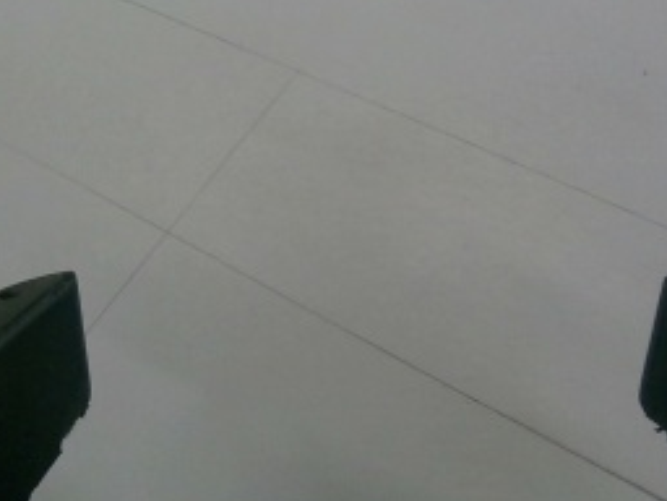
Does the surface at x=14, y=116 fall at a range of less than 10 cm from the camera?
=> No.
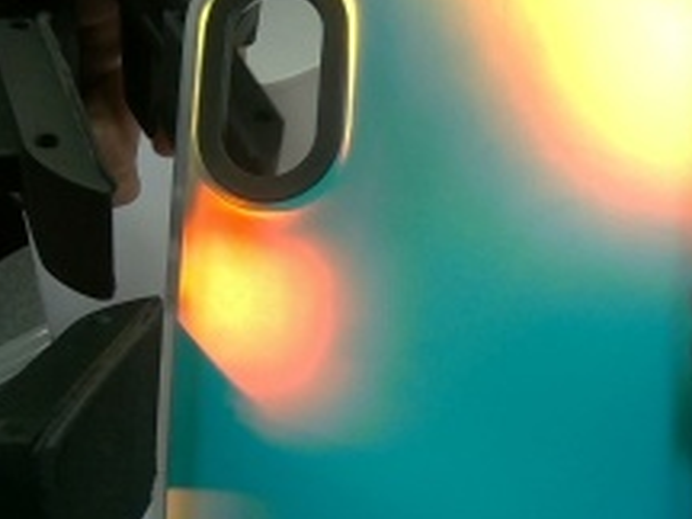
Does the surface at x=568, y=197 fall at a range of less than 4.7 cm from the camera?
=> No.
